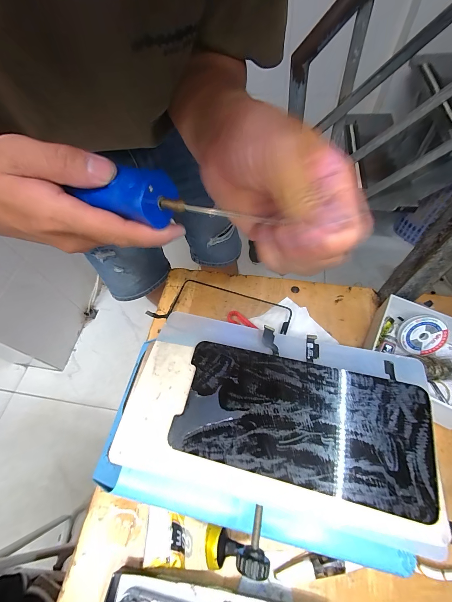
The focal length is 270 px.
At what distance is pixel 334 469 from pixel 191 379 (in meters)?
0.101

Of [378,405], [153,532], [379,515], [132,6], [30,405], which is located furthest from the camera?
[30,405]

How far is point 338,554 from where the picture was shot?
174mm

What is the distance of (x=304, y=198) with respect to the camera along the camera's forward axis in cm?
15.0

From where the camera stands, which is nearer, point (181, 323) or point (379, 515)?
point (379, 515)

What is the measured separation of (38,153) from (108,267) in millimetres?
491

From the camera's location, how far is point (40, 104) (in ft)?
0.724

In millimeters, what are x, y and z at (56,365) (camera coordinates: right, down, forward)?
(-665, 253, 1043)

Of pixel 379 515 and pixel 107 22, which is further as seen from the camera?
pixel 107 22

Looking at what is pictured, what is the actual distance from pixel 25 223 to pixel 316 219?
0.194 metres

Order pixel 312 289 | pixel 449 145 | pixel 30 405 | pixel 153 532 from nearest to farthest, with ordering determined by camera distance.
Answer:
pixel 153 532
pixel 312 289
pixel 449 145
pixel 30 405

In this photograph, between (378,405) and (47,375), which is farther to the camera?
(47,375)

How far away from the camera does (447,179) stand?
0.889m

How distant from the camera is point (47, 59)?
19.2 cm

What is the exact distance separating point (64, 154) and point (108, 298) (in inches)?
46.32

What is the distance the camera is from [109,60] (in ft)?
0.680

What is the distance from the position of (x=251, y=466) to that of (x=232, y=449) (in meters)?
0.014

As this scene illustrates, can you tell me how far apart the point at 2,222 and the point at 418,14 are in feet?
4.482

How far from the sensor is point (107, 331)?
1.153 m

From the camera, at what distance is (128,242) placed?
18.9 cm

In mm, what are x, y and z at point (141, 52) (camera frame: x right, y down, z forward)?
(-69, -202, 216)

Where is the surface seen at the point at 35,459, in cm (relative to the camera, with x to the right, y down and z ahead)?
(-64.3, 53.5, 89.4)

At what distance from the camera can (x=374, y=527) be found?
138 mm
